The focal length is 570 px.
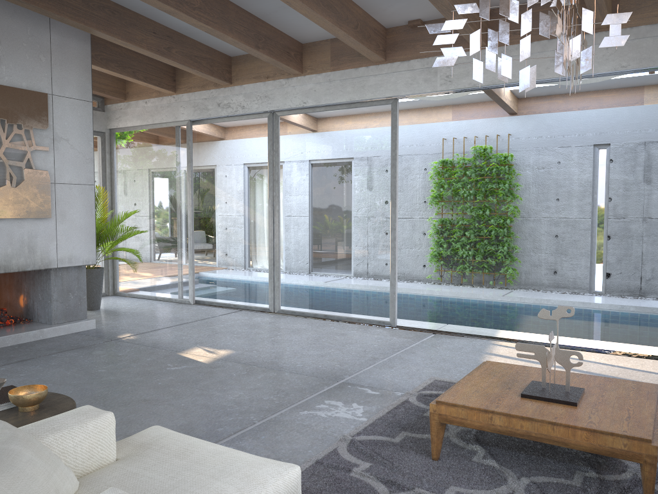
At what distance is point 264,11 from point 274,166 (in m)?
2.10

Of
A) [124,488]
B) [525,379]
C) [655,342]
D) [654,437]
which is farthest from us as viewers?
[655,342]

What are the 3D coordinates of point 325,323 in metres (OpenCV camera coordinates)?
(-0.04, 0.96, 7.15)

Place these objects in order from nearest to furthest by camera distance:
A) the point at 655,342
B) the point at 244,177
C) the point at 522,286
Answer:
the point at 655,342, the point at 244,177, the point at 522,286

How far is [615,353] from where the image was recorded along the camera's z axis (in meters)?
5.60

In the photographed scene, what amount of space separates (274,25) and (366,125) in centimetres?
159

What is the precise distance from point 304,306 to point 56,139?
358 cm

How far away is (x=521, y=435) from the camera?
9.65 feet

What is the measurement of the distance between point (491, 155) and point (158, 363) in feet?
23.2

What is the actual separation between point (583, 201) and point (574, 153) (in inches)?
32.0

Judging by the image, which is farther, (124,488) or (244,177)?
(244,177)

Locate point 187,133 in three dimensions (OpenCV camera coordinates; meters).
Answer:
(-2.08, -1.68, 8.42)

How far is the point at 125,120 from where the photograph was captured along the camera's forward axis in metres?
9.05

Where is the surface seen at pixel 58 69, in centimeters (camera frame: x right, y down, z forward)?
(-300, -197, 632)

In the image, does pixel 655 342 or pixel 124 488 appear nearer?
pixel 124 488

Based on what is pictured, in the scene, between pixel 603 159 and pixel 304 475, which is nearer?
pixel 304 475

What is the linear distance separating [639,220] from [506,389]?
23.1 feet

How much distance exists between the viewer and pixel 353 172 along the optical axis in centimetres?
711

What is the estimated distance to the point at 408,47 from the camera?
21.2 feet

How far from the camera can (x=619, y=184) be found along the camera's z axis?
364 inches

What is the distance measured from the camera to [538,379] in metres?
3.60

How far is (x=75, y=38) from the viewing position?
6479 millimetres

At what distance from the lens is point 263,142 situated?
25.6ft
